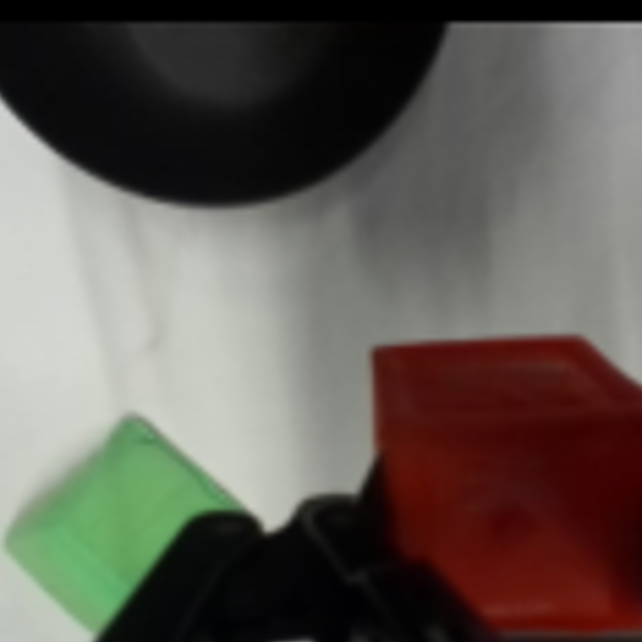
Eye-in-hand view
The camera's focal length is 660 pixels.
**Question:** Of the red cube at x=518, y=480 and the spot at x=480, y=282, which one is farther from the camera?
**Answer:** spot at x=480, y=282

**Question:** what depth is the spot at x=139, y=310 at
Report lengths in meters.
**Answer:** 0.324

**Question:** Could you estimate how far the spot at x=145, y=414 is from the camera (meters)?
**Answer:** 0.335

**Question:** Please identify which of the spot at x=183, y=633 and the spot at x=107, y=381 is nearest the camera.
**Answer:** spot at x=183, y=633

